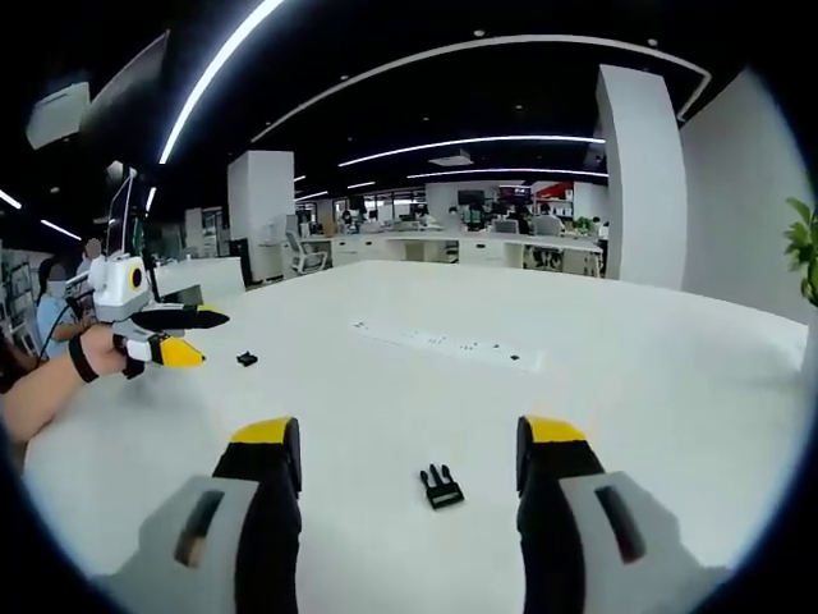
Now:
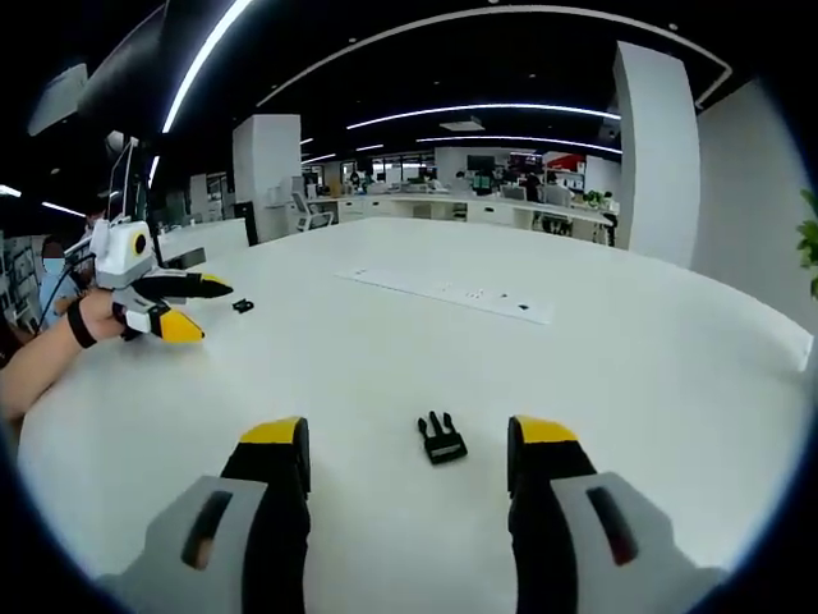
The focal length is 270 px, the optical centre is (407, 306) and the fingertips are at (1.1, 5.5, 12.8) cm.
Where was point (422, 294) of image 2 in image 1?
[419, 348]
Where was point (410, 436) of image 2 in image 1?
[412, 487]
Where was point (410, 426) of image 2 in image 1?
[412, 478]
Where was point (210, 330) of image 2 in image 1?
[211, 361]
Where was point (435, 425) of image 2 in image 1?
[435, 476]
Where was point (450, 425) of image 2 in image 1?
[448, 475]
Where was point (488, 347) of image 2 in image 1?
[482, 400]
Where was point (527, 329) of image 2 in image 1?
[518, 377]
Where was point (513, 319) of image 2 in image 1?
[505, 369]
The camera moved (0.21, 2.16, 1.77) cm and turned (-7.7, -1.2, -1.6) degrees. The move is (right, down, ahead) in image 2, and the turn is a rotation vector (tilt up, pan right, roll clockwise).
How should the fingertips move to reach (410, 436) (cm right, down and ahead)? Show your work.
Same point in image 1: (412, 487)
Lens distortion: too large to triangulate
Depth ≈ 13.8 cm
Right of the camera ≈ 0.2 cm
Down from the camera ≈ 7.3 cm
From the fingertips = (right, down, depth) − fingertips = (0.2, 7.3, 13.8) − (1.1, 5.5, 12.8) = (-0.9, 1.8, 1.0) cm
If I closed now, would that point be between the fingertips? maybe
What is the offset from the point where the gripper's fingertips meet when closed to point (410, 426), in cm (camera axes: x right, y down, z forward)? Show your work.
Same point in image 1: (412, 478)
Lens distortion: too large to triangulate
Depth ≈ 14.6 cm
Right of the camera ≈ 0.2 cm
Down from the camera ≈ 7.0 cm
From the fingertips = (right, down, depth) − fingertips = (0.2, 7.0, 14.6) − (1.1, 5.5, 12.8) = (-0.9, 1.5, 1.8) cm
If I closed now, would that point be between the fingertips? no
